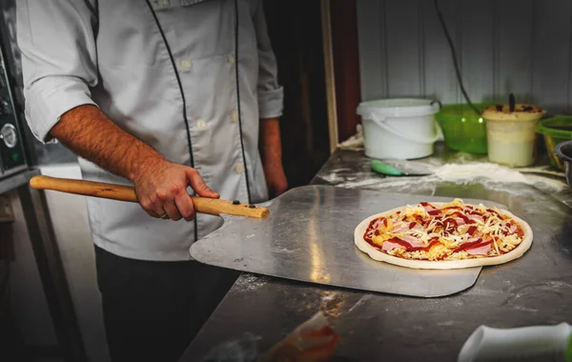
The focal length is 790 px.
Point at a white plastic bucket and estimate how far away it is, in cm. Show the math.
Pixel: (398, 128)
Edge pixels: (363, 128), (436, 128)
Apparent span = 436 - 363 = 73 px
True span ≈ 18.2 cm
Distance from the camera = focal length · true span / apparent span = 790 · 18.2 / 73 = 197.0 cm
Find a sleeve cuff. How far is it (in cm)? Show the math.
Pixel: (53, 102)
Edge pixels: (28, 124), (80, 80)
Apparent span = √((80 - 28)² + (124 - 80)²) = 68 px
True span ≈ 13.2 cm
Distance from the camera = focal length · true span / apparent span = 790 · 13.2 / 68 = 153.4 cm
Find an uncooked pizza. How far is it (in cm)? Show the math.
Pixel: (443, 235)
Edge pixels: (354, 235), (531, 235)
Apparent span = 531 - 354 = 177 px
True span ≈ 31.5 cm
Distance from the camera = focal length · true span / apparent span = 790 · 31.5 / 177 = 140.6 cm
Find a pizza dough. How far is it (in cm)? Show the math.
Pixel: (441, 263)
Edge pixels: (356, 244), (527, 248)
Apparent span = √((527 - 356)² + (248 - 244)²) = 171 px
True span ≈ 29.2 cm
Distance from the camera = focal length · true span / apparent span = 790 · 29.2 / 171 = 134.9 cm
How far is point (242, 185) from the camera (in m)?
1.823
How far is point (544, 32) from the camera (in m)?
2.030
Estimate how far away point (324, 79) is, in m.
2.266
